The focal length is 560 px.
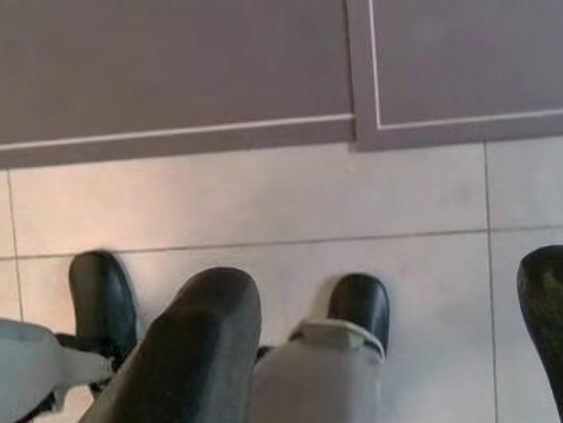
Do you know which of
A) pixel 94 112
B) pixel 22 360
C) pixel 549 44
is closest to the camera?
pixel 22 360

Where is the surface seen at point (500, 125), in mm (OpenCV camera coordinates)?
(234, -92, 589)

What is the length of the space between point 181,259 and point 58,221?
16.0 cm

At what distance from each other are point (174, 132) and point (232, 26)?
0.438ft

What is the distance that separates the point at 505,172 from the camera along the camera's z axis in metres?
0.593

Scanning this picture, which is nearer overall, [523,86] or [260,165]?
[523,86]

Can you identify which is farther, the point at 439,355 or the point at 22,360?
the point at 439,355

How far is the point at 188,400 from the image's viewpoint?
61mm

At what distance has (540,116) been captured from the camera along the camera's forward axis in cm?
57.9

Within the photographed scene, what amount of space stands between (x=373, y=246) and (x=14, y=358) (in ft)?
1.207

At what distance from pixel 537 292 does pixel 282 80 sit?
0.562 m

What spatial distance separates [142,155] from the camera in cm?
66.8

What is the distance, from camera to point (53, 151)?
690mm

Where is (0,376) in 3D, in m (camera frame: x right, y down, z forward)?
(-0.211, 0.125, 0.429)

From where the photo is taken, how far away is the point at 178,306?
0.082 m

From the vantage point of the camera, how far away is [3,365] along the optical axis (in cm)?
43.4

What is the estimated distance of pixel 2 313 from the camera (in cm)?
72.2

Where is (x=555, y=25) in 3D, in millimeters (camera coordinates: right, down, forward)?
(282, -191, 565)

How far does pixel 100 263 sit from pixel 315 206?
0.862ft

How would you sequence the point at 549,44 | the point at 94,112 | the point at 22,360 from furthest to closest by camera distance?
the point at 94,112 > the point at 549,44 > the point at 22,360

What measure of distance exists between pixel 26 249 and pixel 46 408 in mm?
266

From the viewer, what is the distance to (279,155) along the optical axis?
0.641m

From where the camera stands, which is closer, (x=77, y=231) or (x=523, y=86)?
(x=523, y=86)
